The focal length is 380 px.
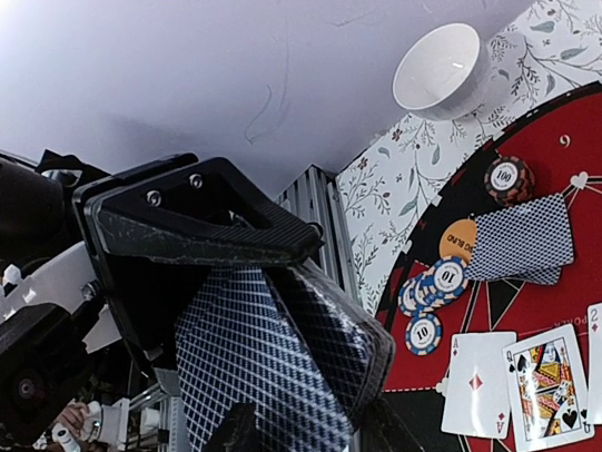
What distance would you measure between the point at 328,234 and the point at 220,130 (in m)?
0.225

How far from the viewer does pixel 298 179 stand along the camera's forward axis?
0.639 metres

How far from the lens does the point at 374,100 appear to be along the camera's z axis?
0.526 metres

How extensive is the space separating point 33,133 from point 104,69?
0.190 m

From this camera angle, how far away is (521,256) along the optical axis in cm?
27.1

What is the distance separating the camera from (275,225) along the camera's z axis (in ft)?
0.400

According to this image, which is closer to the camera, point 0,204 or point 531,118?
point 0,204

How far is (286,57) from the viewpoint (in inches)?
18.53

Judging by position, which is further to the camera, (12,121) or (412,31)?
(12,121)

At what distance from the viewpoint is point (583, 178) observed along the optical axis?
24.9 cm

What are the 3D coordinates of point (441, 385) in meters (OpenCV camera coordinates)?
(0.120, 0.137, 0.290)

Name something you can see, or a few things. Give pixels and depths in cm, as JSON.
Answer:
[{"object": "white bowl", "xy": [441, 69], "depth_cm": 39.0}]

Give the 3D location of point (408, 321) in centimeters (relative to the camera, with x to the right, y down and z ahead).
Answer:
(10.3, 9.1, 34.7)

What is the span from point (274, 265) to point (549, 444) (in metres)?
0.244

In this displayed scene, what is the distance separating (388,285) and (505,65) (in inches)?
11.03

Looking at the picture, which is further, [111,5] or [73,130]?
[73,130]

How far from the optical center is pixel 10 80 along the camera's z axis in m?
0.434

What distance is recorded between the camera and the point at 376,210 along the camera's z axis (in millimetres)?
452
